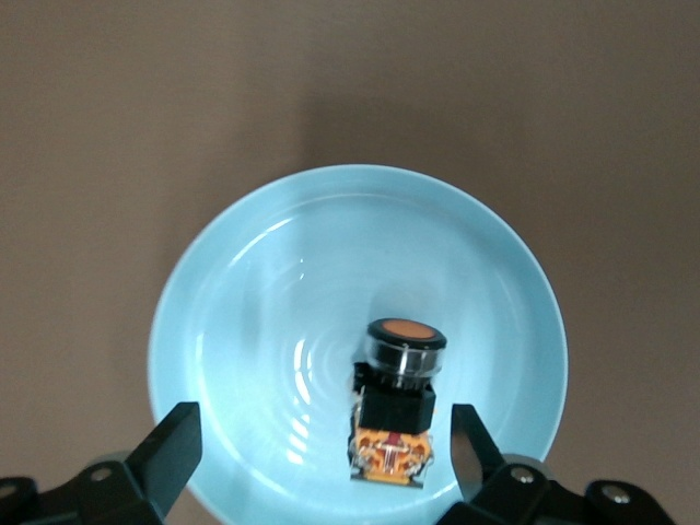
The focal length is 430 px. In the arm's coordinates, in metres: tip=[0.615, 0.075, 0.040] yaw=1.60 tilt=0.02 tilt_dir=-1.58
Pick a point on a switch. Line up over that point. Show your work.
Switch: pixel (398, 403)
Spot straight below the gripper: (333, 390)
Gap right in the picture ≈ 0.029 m
Gap up in the picture ≈ 0.003 m
Picture right, in the arm's axes = (cos(yaw), sin(yaw)) = (cos(1.60), sin(1.60)) = (-0.029, 1.000)
Picture up, in the arm's axes = (-sin(yaw), cos(yaw)) = (-1.000, -0.029)
Move = gap right · picture right + gap up · picture up = 0.029 · (-0.029, 1.000) + 0.003 · (-1.000, -0.029) = (-0.004, 0.029) m
Goal = tip + move = (0.615, 0.075) + (-0.004, 0.029) = (0.611, 0.104) m
Length of the move = √((-0.004)² + 0.029²) = 0.029 m
Lined up already (within 0.02 m)? 0.029 ≥ 0.02, so no
